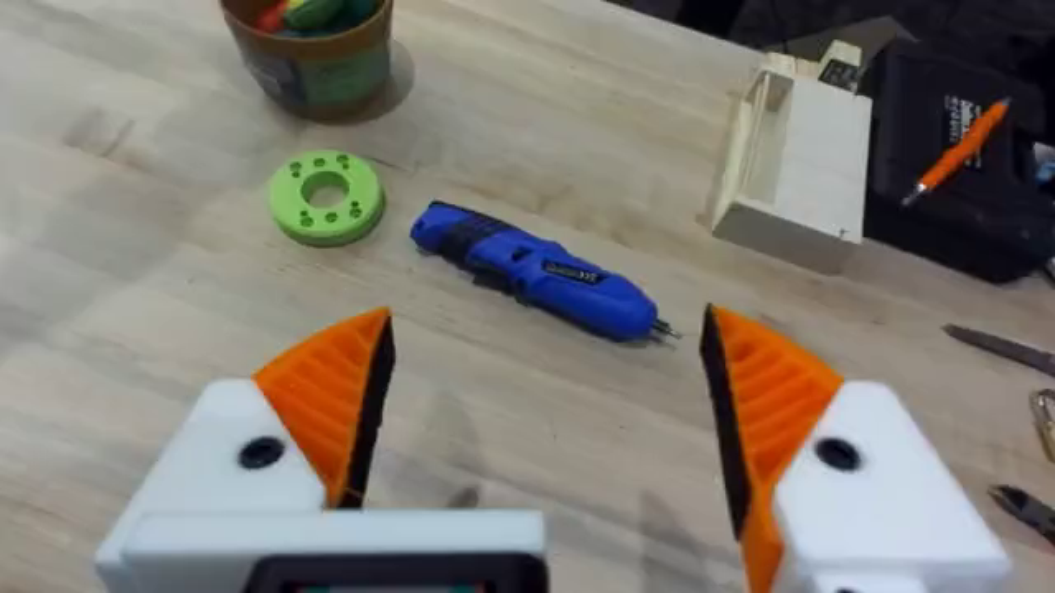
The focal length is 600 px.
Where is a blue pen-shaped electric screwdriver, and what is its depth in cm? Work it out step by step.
Pixel: (518, 262)
Endpoints: (416, 221), (672, 328)
Size in the image = √((672 - 416)² + (328 - 221)²) = 277 px
True size ≈ 22.3 cm
Distance = focal length × true size / size in the image = 600 × 22.3 / 277 = 48.3 cm
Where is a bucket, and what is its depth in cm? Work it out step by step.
Pixel: (320, 74)
Endpoints: (244, 60), (389, 60)
Size in the image = 389 - 244 = 145 px
True size ≈ 11.8 cm
Distance = focal length × true size / size in the image = 600 × 11.8 / 145 = 48.8 cm
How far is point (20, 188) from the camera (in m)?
0.485
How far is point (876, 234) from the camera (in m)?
0.557
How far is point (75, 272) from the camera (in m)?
0.457
